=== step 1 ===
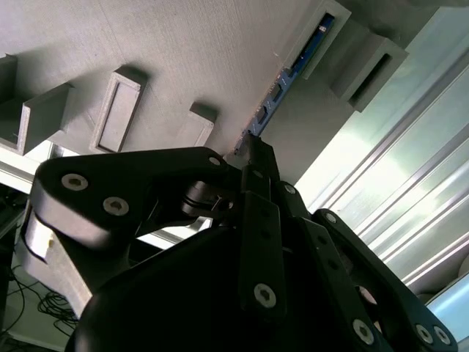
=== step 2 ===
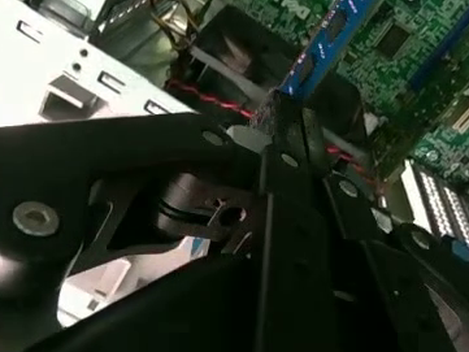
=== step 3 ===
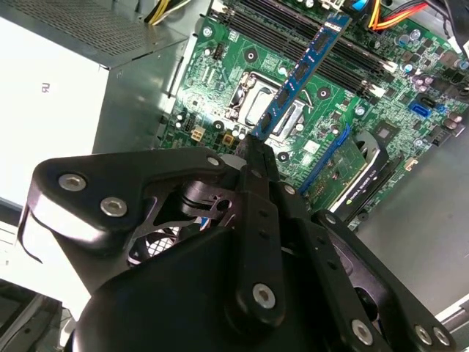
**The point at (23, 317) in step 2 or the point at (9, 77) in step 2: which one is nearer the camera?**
The point at (23, 317) in step 2.

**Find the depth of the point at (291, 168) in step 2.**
4.7 inches.

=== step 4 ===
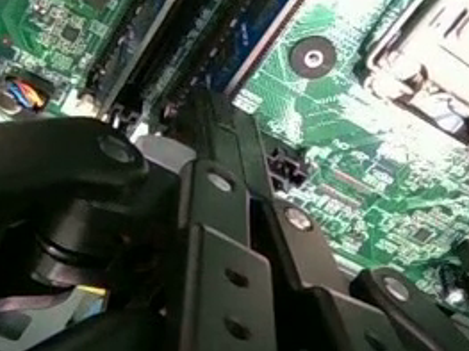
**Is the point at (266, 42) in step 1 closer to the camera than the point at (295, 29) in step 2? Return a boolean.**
True

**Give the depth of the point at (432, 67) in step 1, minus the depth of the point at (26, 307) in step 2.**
3.7 inches.

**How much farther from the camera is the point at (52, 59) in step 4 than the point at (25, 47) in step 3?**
1.7 inches.

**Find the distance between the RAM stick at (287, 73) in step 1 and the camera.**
5.9 inches.

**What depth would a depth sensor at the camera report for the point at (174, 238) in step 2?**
4.3 inches.

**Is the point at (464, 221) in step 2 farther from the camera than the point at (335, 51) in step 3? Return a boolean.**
True

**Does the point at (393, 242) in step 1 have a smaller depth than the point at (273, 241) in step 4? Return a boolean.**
False

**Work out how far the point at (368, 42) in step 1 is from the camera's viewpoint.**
5.8 inches.

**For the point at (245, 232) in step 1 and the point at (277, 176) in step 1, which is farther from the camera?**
The point at (277, 176) in step 1.

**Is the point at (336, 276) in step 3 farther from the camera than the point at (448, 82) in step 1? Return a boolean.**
False

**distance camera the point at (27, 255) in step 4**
4.2 inches.

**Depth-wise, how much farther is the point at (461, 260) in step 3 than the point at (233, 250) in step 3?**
4.9 inches.

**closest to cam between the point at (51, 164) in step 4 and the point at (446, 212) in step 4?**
The point at (51, 164) in step 4.

